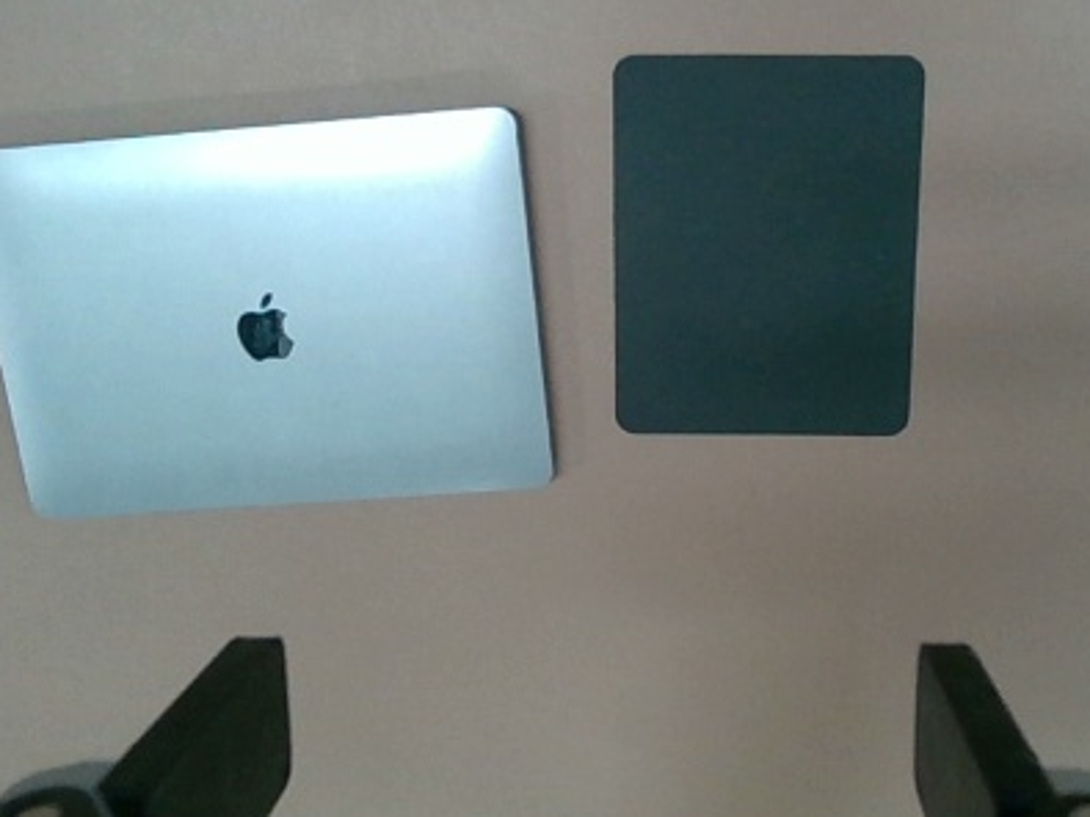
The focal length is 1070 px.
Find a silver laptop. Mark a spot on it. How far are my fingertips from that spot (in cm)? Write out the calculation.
Where the fingertips would meet: pixel (601, 697), depth ~ 16.4 cm
Silver laptop: pixel (282, 310), depth ~ 58.5 cm
Ahead = object depth - fingertip depth = 58.5 - 16.4 = 42.1 cm
Right of the fingertips ~ -20.1 cm
Down from the fingertips ~ -5.3 cm
Distance = sqrt(ahead**2 + right**2 + down**2) = sqrt(42.1**2 + (-20.1)**2 + (-5.3)**2) = 47.0 cm
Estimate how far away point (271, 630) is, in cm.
63.1
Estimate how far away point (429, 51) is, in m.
0.56
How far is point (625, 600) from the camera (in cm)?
62.4
